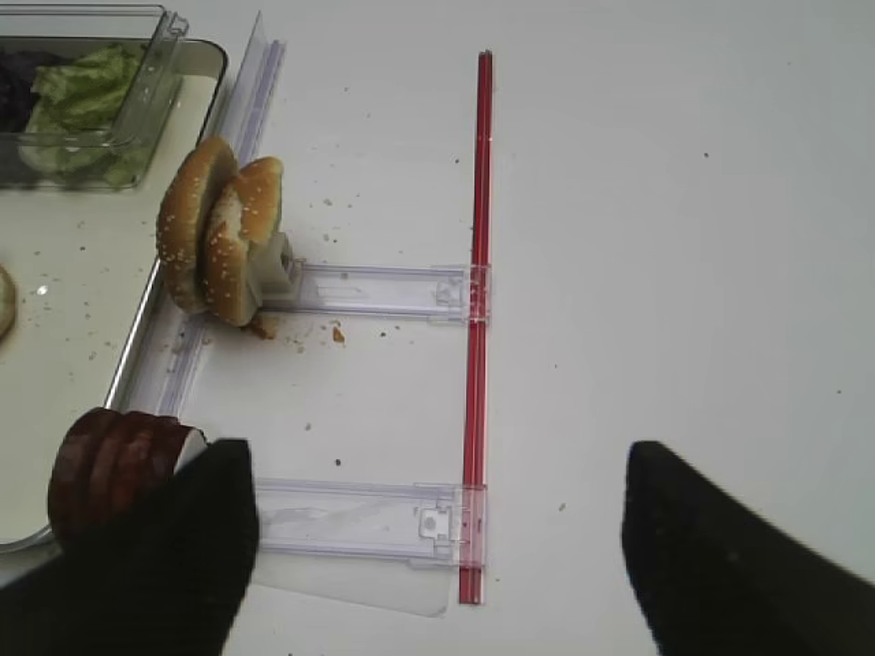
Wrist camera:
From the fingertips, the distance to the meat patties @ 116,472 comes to 0.20m.
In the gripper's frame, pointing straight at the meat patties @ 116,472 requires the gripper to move down.
